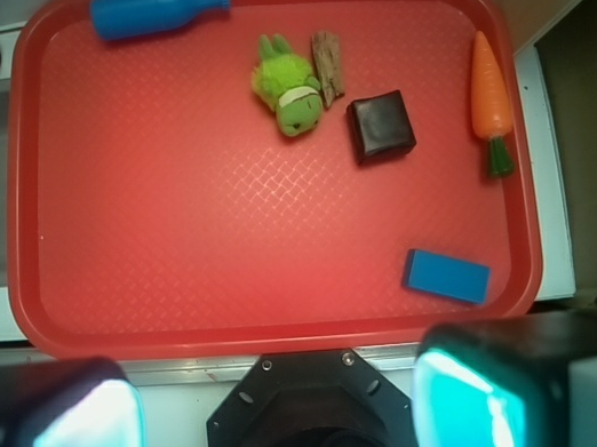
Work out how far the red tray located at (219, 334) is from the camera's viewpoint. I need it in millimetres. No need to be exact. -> 282
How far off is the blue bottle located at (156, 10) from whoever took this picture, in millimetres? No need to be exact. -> 290
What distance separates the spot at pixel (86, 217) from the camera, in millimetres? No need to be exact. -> 294
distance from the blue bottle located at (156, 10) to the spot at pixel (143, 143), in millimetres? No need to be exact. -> 103
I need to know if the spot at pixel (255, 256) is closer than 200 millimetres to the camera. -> Nope
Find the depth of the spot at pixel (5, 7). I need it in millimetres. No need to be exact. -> 300
